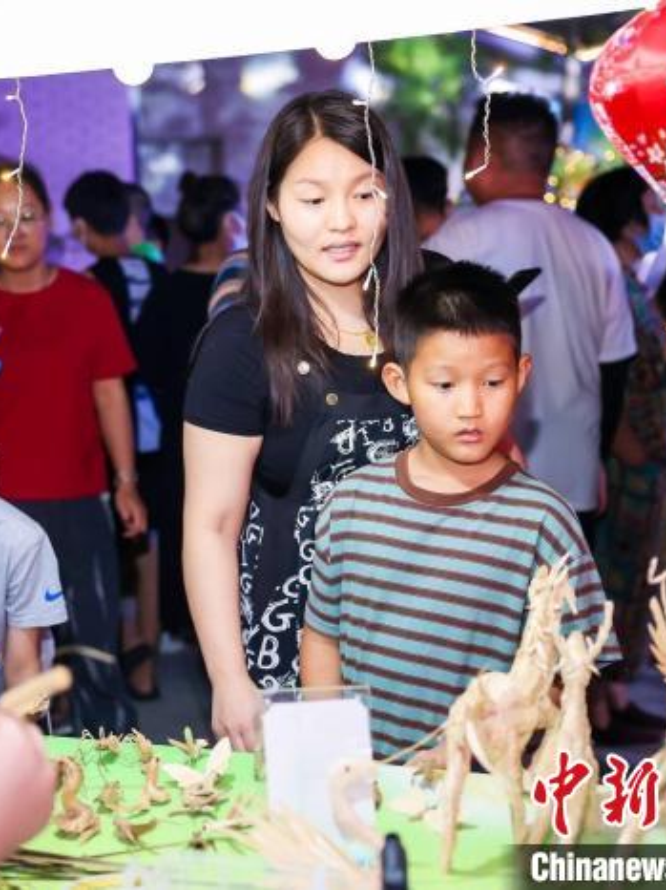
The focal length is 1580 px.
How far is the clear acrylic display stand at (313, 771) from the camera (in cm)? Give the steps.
Edge pixels: (348, 686), (357, 860)
Real size ≈ 17.8 cm
Size in the image = √((357 − 348)² + (860 − 686)²) = 174 px
Depth = focal length × real size ÷ size in the image = 1580 × 17.8 ÷ 174 = 161.6 cm
